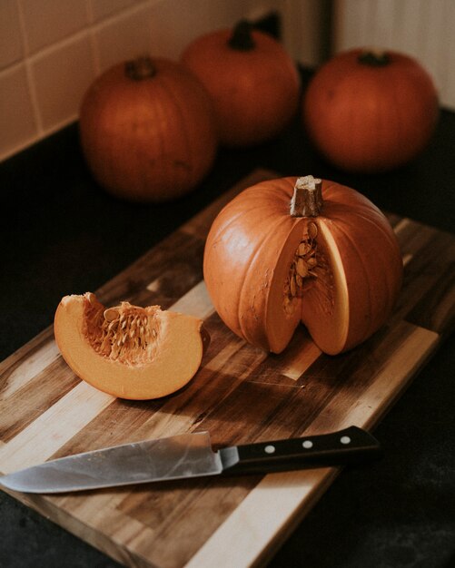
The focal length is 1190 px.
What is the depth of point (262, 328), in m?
0.989
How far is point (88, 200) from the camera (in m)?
1.270
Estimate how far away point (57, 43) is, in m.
1.222
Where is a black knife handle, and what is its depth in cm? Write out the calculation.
Location: (302, 452)
Opposite edges: (222, 461), (379, 443)
Size in pixels = sqrt((379 - 222)**2 + (461 - 443)**2) = 158 px
True size ~ 12.2 cm
Distance = focal length * true size / size in pixels = 1190 * 12.2 / 158 = 91.9 cm
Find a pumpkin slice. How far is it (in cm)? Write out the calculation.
Location: (128, 347)
Opposite edges: (54, 328), (199, 363)
Size in pixels = sqrt((199 - 54)**2 + (363 - 328)**2) = 149 px
True size ~ 12.3 cm
Distance = focal length * true size / size in pixels = 1190 * 12.3 / 149 = 98.2 cm
